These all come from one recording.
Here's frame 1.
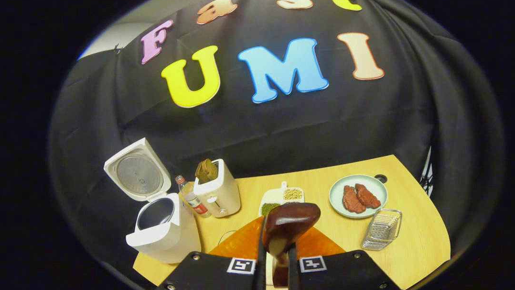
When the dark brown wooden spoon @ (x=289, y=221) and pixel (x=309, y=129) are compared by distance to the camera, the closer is the dark brown wooden spoon @ (x=289, y=221).
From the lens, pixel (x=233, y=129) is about 684 millimetres away.
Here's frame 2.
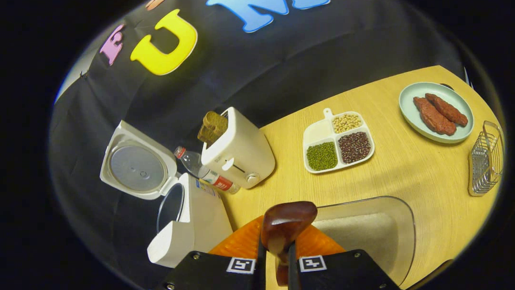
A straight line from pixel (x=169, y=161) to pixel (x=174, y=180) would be 78 millimetres long.
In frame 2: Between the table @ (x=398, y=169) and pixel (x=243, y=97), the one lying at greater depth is pixel (x=243, y=97).
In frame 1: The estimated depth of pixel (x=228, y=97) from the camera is 622 millimetres.
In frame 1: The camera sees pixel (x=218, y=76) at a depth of 581 millimetres.
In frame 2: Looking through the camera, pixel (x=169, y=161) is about 384 millimetres away.
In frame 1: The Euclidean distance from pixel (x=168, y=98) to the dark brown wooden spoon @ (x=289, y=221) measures 783 millimetres.
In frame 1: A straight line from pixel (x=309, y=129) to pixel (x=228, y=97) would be 382 millimetres long.
